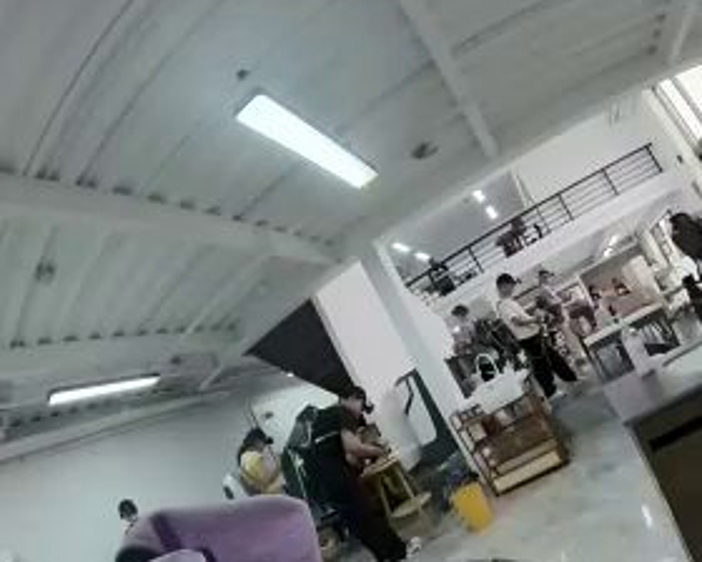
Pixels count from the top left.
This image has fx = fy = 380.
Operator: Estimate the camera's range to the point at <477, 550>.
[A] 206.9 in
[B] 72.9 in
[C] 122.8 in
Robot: B
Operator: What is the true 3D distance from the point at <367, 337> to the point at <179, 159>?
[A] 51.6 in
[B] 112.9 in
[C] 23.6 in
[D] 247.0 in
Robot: B
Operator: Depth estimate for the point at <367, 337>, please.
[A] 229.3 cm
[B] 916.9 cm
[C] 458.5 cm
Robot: C
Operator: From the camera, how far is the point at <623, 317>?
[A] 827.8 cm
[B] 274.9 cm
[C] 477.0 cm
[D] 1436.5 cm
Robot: B
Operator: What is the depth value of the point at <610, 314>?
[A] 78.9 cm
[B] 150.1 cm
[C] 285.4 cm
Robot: C
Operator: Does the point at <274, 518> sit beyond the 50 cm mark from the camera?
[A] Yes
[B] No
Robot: B
